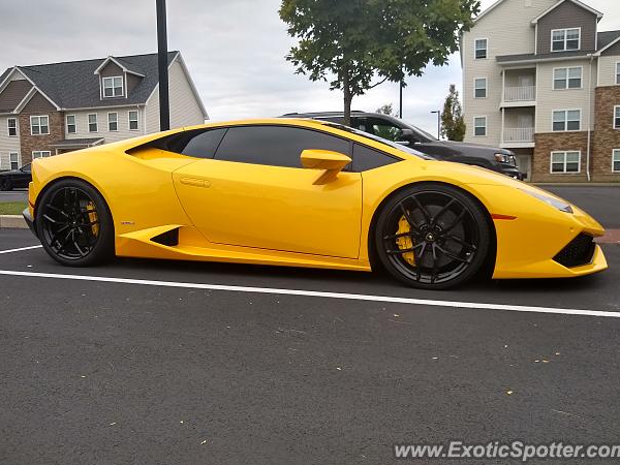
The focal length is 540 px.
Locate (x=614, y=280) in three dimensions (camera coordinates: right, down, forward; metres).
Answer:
(2.30, 0.36, 4.07)

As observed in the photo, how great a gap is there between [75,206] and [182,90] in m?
36.6

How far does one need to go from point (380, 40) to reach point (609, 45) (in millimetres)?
21289

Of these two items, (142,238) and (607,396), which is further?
(142,238)

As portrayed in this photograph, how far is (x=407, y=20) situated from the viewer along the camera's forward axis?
16.9 meters

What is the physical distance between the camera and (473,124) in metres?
35.6

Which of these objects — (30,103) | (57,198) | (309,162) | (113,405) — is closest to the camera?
(113,405)

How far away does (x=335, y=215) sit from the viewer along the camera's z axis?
12.8ft

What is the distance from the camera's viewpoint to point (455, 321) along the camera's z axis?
3.09 metres

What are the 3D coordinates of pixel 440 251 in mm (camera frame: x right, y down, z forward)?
(913, 134, 3774)

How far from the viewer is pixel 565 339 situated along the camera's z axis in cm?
277

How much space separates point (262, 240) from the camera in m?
4.13

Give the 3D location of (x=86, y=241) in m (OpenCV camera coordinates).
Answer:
(-1.92, 0.08, 4.66)

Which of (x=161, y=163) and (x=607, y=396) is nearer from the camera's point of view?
(x=607, y=396)

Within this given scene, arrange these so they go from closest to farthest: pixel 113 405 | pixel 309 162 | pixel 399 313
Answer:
pixel 113 405 → pixel 399 313 → pixel 309 162

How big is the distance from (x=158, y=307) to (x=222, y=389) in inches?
53.6

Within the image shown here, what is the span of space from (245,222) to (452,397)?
7.86 feet

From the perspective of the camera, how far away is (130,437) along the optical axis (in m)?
1.82

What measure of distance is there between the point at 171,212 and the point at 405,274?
75.3 inches

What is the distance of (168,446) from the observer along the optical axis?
1.76 m

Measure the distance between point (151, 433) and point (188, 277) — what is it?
2464 mm

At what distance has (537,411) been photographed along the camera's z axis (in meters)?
1.98

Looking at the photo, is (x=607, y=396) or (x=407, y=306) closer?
(x=607, y=396)
